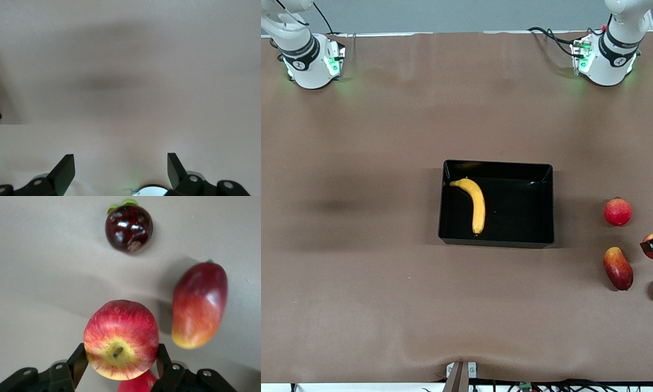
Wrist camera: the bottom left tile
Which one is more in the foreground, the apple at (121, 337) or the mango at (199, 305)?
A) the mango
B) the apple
B) the apple
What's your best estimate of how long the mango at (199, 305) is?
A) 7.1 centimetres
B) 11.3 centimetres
B) 11.3 centimetres
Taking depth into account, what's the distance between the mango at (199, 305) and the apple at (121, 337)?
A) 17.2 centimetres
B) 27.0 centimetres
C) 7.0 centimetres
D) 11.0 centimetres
D) 11.0 centimetres
